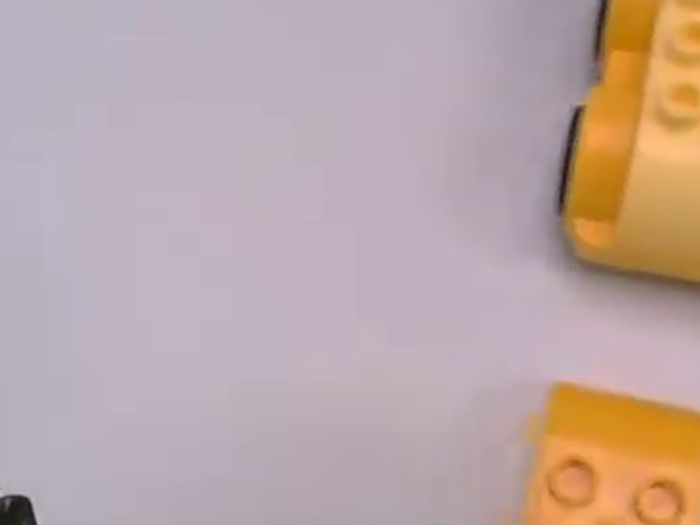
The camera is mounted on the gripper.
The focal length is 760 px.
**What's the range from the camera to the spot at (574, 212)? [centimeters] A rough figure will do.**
17 cm

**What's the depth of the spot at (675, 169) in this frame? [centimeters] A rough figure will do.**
15 cm

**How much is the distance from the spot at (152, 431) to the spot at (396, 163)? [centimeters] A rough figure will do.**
9 cm

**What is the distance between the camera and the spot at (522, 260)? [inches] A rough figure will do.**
7 in

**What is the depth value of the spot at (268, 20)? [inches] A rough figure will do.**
9 in

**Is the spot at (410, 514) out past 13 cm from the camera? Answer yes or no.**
Yes

